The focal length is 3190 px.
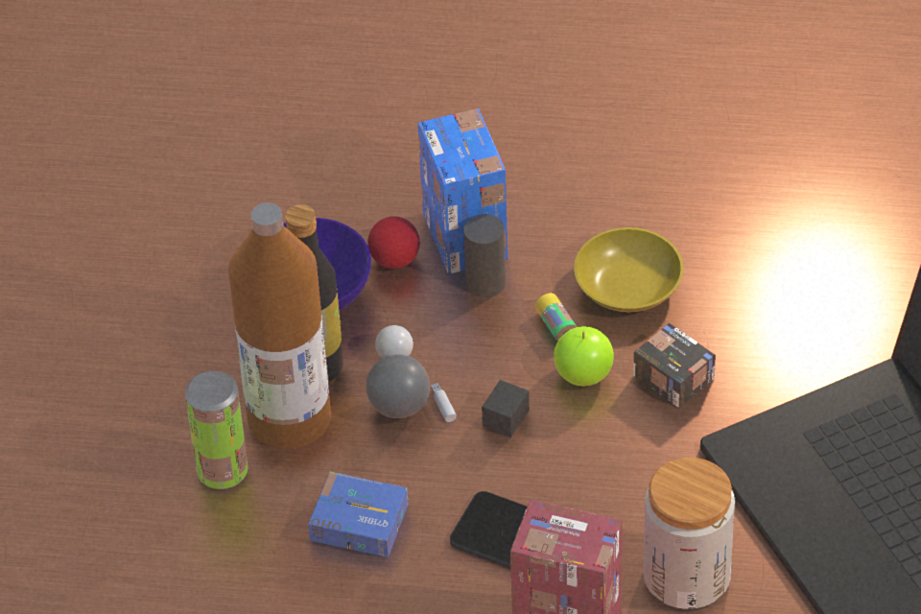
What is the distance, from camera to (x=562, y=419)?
3323 mm

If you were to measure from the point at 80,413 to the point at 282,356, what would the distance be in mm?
275

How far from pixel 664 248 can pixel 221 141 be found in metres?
0.531

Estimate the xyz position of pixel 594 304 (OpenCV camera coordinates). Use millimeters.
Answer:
(144, -3, 3427)

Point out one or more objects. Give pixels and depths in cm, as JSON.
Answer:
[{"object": "cylinder", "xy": [484, 255], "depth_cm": 338.8}, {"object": "bottle", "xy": [279, 334], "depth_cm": 317.2}]

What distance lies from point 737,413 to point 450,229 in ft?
1.204

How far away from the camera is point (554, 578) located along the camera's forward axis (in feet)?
9.920

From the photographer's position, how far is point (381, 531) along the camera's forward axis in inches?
125.89

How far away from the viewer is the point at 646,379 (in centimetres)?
334.4

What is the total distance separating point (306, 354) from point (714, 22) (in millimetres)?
771

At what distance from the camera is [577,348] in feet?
10.872

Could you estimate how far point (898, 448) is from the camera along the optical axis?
10.725 feet

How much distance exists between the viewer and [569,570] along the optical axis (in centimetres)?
300.7

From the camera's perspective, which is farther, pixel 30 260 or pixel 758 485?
pixel 30 260

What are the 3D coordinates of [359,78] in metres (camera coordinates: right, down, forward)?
(-0.116, -0.263, 3.667)

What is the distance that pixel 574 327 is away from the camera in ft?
11.098

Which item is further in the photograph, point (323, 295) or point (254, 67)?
point (254, 67)

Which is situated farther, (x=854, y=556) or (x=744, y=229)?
(x=744, y=229)
